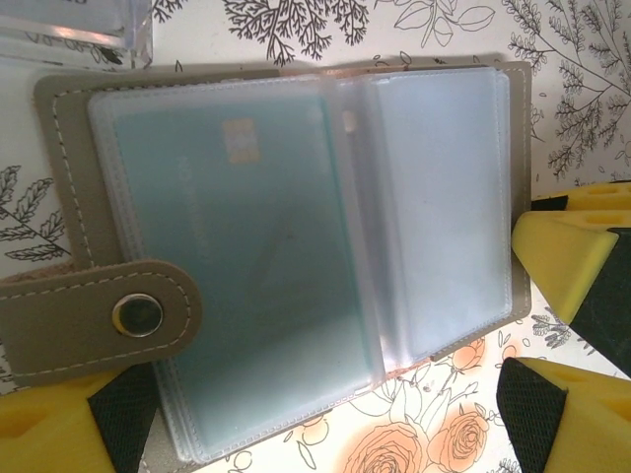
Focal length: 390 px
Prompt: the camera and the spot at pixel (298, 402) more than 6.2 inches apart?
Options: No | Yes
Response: No

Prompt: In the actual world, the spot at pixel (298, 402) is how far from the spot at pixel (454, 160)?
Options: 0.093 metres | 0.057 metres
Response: 0.093 metres

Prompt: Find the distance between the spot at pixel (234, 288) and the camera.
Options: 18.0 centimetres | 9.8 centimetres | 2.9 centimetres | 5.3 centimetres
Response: 9.8 centimetres

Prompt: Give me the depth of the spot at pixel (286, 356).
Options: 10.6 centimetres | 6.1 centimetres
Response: 10.6 centimetres

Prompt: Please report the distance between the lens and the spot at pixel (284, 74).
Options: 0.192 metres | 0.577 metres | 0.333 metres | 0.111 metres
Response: 0.111 metres

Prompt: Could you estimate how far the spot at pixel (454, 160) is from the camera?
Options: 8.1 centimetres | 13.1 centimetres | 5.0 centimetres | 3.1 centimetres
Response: 13.1 centimetres

